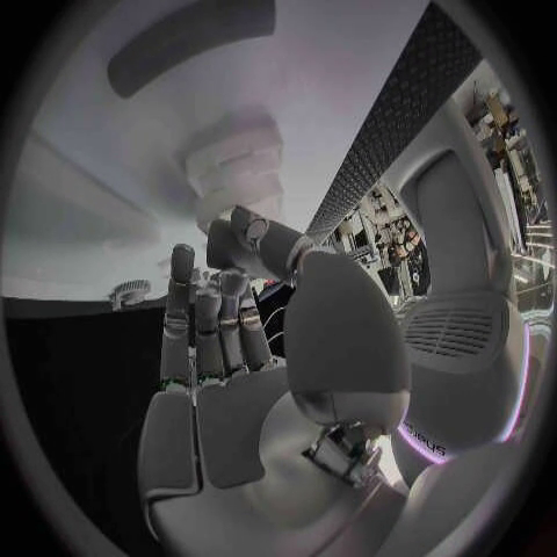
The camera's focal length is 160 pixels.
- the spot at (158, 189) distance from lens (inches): 3.2
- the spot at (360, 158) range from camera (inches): 5.1
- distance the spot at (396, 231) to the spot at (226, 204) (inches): 113.3
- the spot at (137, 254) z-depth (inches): 5.3
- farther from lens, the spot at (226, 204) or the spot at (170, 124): spot at (226, 204)
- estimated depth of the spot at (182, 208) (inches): 4.4
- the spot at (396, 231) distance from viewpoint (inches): 81.1
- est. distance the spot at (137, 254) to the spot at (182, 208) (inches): 3.3
